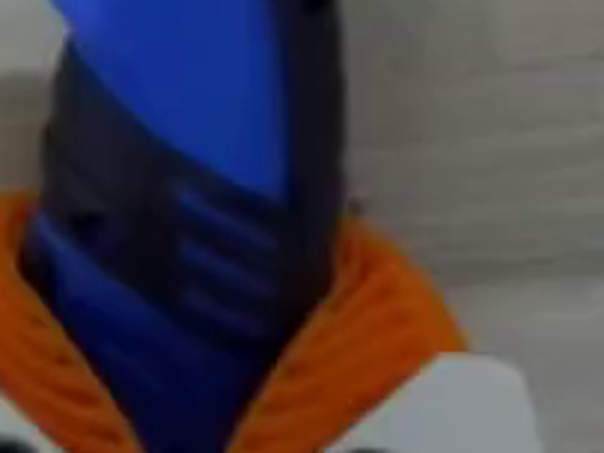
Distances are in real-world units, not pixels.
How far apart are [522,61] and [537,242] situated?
1.52 inches

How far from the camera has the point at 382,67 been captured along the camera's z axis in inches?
7.82

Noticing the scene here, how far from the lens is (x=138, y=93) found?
0.166 metres

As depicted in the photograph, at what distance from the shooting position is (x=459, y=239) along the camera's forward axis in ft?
0.717

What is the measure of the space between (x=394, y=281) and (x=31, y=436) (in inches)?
2.44

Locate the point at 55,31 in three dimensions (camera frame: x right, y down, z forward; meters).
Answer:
(-0.043, -0.034, 0.187)

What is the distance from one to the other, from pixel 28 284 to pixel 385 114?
7.3 centimetres

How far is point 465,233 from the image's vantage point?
8.60 inches

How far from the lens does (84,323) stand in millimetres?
175

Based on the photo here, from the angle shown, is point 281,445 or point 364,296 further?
point 364,296

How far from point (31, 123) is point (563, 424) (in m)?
0.131

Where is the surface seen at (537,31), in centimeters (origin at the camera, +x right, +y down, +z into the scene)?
(4.1, -3.5, 19.9)

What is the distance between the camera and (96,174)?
170mm

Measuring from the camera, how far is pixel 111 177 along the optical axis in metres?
0.170

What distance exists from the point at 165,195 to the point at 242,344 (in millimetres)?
27

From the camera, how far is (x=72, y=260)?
173mm

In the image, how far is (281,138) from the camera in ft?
0.551

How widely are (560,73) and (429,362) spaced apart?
0.227 ft

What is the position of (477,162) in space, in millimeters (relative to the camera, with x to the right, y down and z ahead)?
(32, -12, 211)
